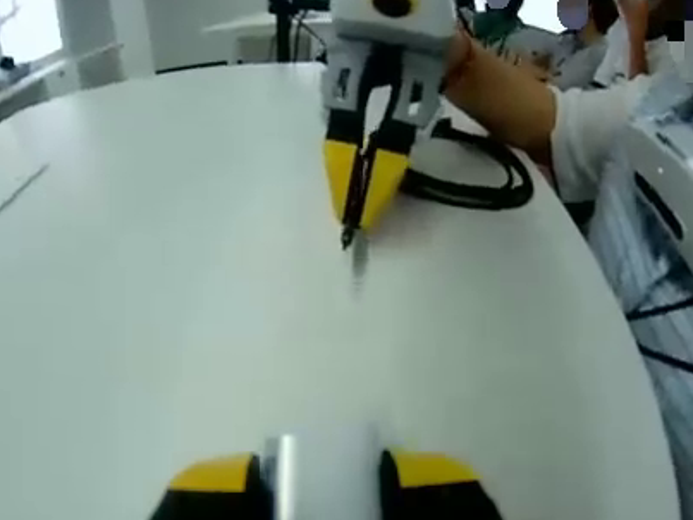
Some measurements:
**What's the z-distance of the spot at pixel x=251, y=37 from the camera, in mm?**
1824 mm

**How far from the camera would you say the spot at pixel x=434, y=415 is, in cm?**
14.3 cm

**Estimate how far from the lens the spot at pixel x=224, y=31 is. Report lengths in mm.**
1779 mm

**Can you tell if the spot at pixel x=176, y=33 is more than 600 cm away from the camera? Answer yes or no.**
No

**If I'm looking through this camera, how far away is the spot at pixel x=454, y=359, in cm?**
16.5 cm

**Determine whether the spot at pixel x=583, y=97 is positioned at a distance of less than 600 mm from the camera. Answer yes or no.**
Yes

